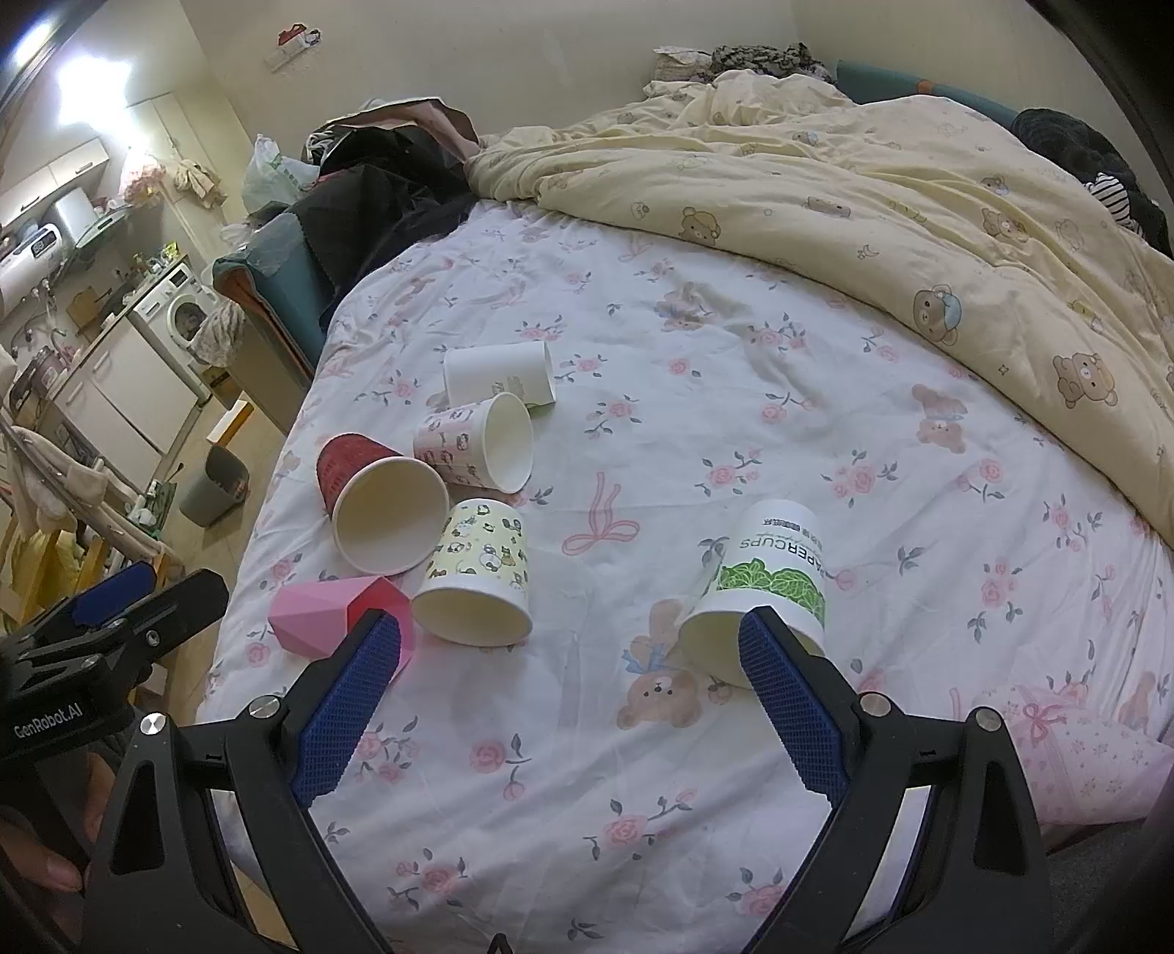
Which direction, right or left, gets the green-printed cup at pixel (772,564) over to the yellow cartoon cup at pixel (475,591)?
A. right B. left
B. left

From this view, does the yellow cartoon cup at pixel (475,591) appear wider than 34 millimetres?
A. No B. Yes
B. Yes

